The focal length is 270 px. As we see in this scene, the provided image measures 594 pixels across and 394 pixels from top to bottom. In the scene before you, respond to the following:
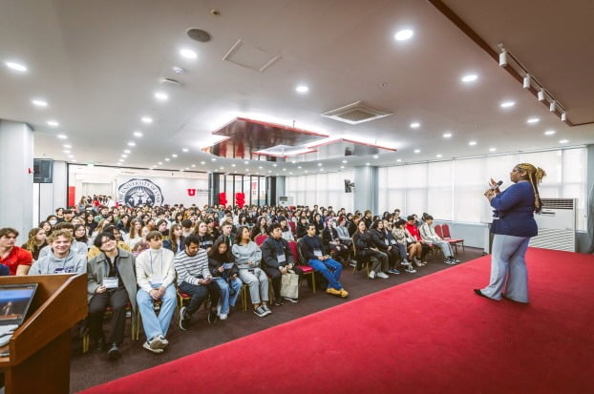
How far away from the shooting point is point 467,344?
2.13 metres

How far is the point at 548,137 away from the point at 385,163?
5934 millimetres

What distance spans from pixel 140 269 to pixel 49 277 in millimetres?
1977

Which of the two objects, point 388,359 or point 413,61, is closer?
point 388,359

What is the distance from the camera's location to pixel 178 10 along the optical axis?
2398 millimetres

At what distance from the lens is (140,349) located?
290 cm

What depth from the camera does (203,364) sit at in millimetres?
1863

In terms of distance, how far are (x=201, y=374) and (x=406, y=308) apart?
208cm

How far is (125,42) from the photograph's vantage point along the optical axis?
2.93m

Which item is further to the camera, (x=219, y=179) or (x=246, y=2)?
(x=219, y=179)

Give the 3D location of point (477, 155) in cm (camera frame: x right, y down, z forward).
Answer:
(674, -157, 1010)

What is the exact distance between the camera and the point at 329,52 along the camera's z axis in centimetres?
308

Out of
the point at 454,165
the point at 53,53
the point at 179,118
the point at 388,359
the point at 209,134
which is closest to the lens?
the point at 388,359

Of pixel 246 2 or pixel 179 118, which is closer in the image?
pixel 246 2

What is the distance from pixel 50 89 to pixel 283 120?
13.0 feet

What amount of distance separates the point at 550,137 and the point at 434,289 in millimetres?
6837

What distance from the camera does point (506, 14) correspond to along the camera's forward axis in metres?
2.43

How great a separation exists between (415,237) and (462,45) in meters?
5.36

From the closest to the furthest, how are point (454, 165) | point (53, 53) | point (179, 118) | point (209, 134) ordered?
point (53, 53) < point (179, 118) < point (209, 134) < point (454, 165)

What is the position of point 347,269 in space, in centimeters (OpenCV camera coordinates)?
(119, 173, 643)

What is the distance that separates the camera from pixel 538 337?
226 centimetres

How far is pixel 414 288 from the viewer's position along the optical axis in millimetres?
3506

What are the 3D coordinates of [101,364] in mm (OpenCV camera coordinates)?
(-1896, 1631, 2619)
